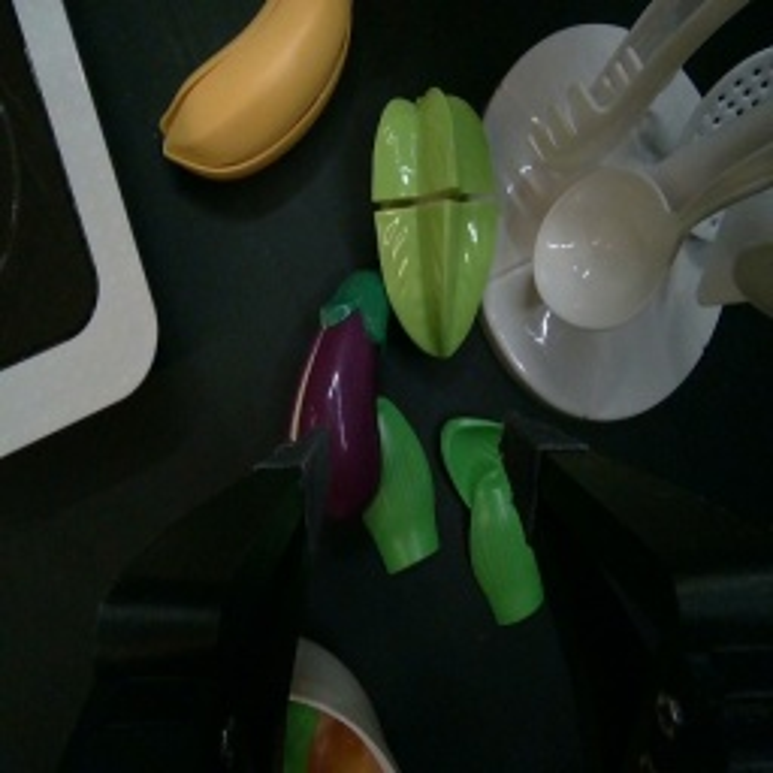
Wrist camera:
The z-distance from the camera to the starfruit is 17.6 centimetres.
For the starfruit, the width is 4.8 centimetres.
The real-world distance between the eggplant near (339, 409) and the starfruit near (433, 212) is approximately 6.5 centimetres.
